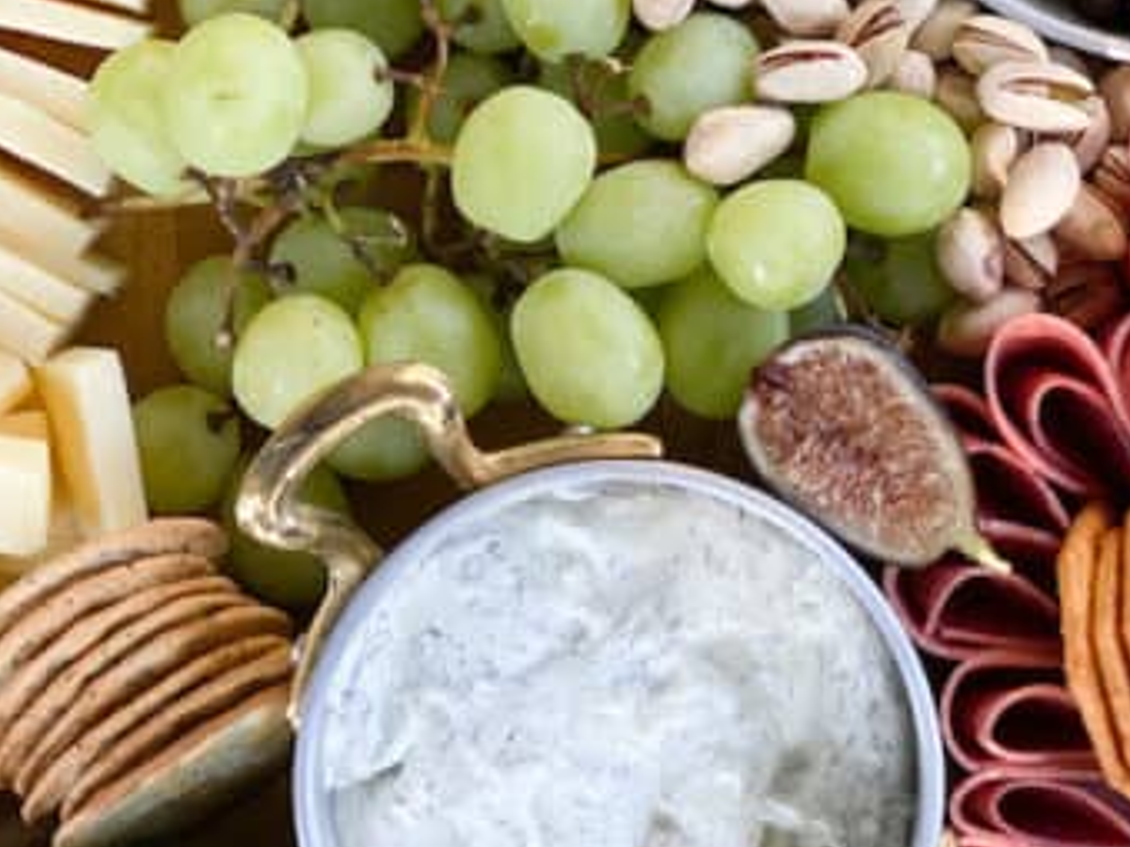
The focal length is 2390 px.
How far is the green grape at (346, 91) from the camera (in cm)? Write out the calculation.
Endpoints: (344, 30), (344, 150)
Real span ≈ 2.2 cm
Span in the image = 150 - 30 = 120 px
Depth = focal length × real span / span in the image = 2390 × 2.2 / 120 = 43.8 cm
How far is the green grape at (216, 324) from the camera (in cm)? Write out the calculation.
Endpoints: (228, 256), (183, 379)
Real span ≈ 2.5 cm
Span in the image = √((228 - 183)² + (379 - 256)²) = 131 px
Depth = focal length × real span / span in the image = 2390 × 2.5 / 131 = 45.6 cm
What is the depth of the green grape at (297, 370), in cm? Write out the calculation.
Endpoints: (233, 397), (351, 316)
Real span ≈ 2.5 cm
Span in the image = √((351 - 233)² + (397 - 316)²) = 143 px
Depth = focal length × real span / span in the image = 2390 × 2.5 / 143 = 41.8 cm
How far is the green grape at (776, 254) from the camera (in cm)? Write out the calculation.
Endpoints: (705, 246), (846, 246)
Real span ≈ 2.5 cm
Span in the image = 846 - 705 = 141 px
Depth = focal length × real span / span in the image = 2390 × 2.5 / 141 = 42.4 cm
